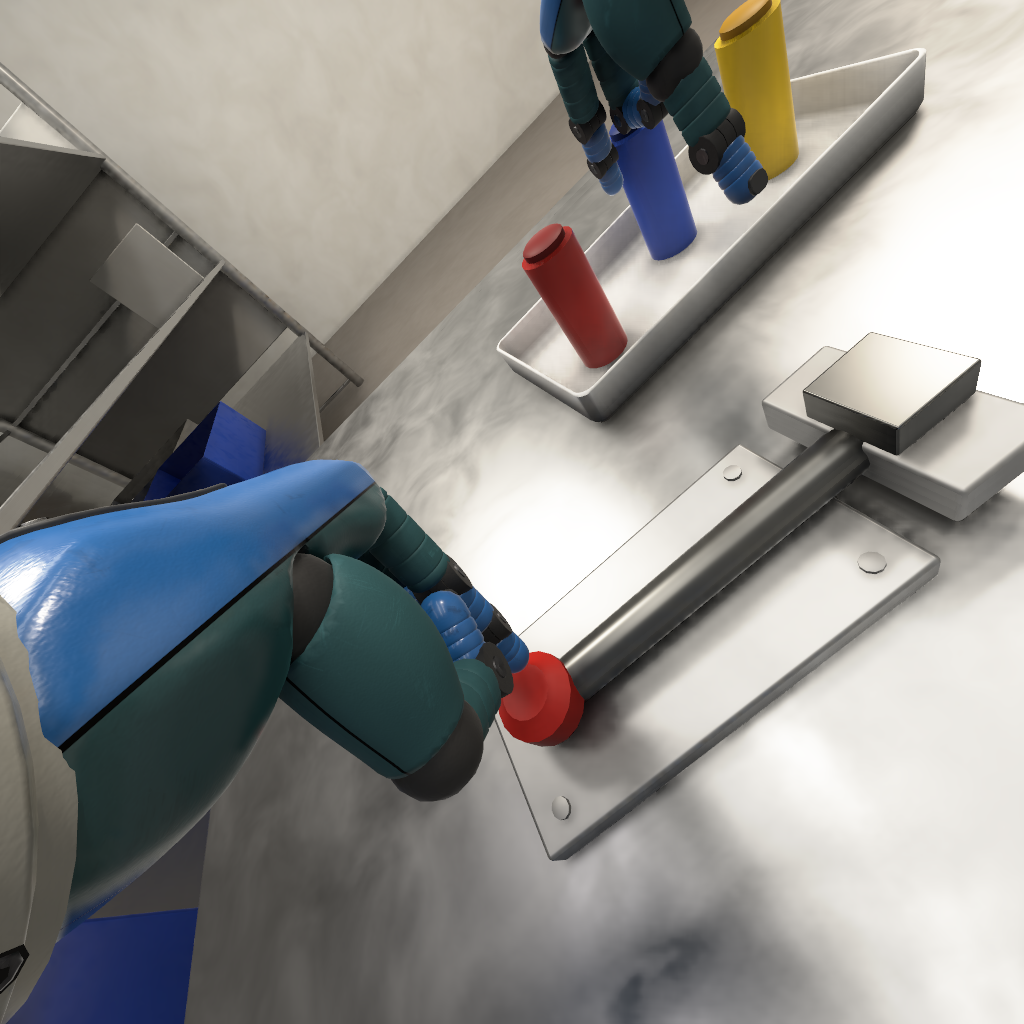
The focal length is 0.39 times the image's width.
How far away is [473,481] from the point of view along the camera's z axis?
1.128 ft

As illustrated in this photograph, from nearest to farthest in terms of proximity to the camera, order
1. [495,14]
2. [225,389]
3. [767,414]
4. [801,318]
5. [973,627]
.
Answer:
[973,627], [767,414], [801,318], [225,389], [495,14]

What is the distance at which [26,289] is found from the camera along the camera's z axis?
225.1cm

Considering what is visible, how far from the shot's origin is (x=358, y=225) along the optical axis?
394.2 centimetres

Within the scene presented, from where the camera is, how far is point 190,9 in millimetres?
2938

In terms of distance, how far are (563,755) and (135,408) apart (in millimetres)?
3551

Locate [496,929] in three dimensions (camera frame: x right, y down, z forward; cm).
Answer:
(-0.6, 17.1, 17.8)

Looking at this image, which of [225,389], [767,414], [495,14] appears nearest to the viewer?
[767,414]

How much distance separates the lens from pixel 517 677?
0.600 ft

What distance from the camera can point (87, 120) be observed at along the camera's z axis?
3.03m

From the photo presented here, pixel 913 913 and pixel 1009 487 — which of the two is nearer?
pixel 913 913

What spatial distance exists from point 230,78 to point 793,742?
493.2 cm

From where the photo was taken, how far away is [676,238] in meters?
0.32

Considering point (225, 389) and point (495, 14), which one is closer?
point (225, 389)

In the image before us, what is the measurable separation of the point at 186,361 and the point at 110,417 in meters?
0.59

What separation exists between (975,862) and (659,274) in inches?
13.85

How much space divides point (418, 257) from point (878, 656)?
15.029ft

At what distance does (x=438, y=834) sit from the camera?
213 millimetres

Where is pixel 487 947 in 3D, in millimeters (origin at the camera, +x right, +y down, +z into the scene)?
(-10, 177, 177)

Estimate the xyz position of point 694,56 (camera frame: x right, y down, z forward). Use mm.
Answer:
(73, -183, 174)

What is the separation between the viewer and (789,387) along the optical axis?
18.8 centimetres

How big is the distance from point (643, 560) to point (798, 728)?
86mm

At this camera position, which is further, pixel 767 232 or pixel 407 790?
pixel 767 232
